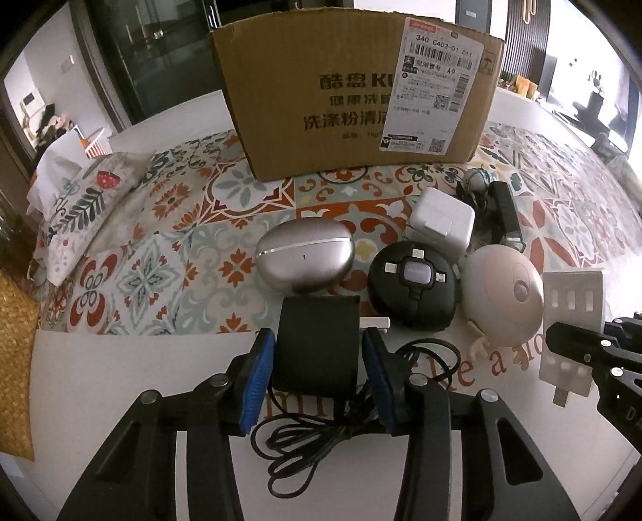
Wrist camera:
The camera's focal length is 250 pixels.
Q: Please identify which of the spot at pixel [401, 194] and the spot at pixel [375, 465] is nearest the camera.
A: The spot at pixel [375, 465].
Q: Please identify which of the spot at pixel [222, 388] and the spot at pixel [136, 396] is nearest the camera.
A: The spot at pixel [222, 388].
Q: Using depth, how far is the spot at pixel [375, 465] from the spot at pixel [431, 95]? Round it.
A: 0.26 m.
Q: Give the depth of the spot at pixel [384, 314] relative to the camera. Round it.
A: 0.13 m.
Q: Estimate the camera's range to the spot at pixel [431, 95]. Round it.
A: 0.15 m.
